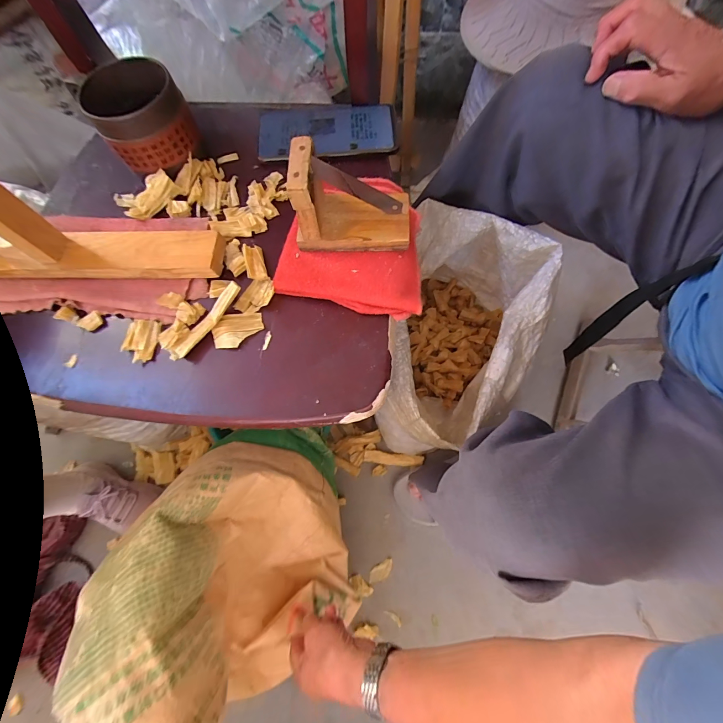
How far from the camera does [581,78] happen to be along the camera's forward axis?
0.338 m

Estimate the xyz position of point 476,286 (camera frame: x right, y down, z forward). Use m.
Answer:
(0.218, -0.142, 0.635)

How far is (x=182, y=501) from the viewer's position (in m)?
0.399

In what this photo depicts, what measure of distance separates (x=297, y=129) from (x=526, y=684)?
0.565 meters

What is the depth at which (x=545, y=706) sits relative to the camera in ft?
0.713

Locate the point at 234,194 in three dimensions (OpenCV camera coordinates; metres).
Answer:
(-0.142, -0.186, 0.373)

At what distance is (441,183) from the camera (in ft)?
1.735

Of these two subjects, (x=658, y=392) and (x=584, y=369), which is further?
(x=584, y=369)

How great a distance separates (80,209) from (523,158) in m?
0.531

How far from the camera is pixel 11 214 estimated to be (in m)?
0.301

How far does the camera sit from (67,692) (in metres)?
0.297

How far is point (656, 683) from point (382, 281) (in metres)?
0.323

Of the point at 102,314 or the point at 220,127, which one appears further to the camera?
the point at 220,127

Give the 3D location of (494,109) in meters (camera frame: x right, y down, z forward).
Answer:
(0.163, -0.308, 0.408)

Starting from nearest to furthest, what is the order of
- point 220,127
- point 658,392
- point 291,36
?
point 658,392 < point 220,127 < point 291,36

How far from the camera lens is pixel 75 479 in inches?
24.31

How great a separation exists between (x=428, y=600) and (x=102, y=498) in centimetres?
62.8

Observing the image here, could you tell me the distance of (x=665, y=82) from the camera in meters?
0.307

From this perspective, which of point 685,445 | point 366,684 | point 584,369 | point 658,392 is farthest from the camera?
point 584,369

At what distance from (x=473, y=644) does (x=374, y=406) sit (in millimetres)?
225

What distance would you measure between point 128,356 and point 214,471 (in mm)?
195

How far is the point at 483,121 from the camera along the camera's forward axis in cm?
43.2

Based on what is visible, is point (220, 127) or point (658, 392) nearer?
point (658, 392)
